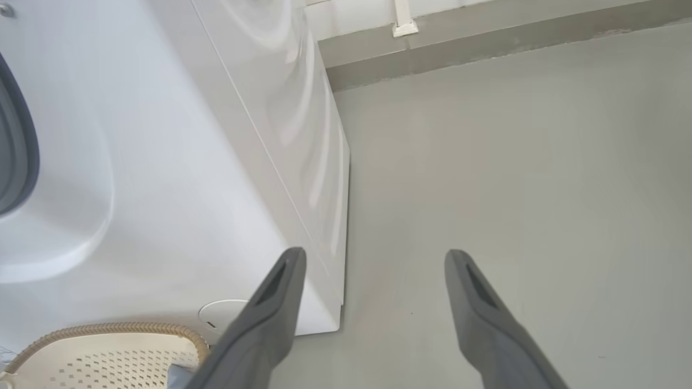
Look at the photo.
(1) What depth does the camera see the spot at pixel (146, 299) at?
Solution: 15.8 in
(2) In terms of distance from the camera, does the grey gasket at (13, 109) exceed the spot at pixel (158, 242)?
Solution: no
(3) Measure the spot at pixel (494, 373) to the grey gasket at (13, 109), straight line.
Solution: 13.7 in
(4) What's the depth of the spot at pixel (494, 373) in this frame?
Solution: 2.9 in
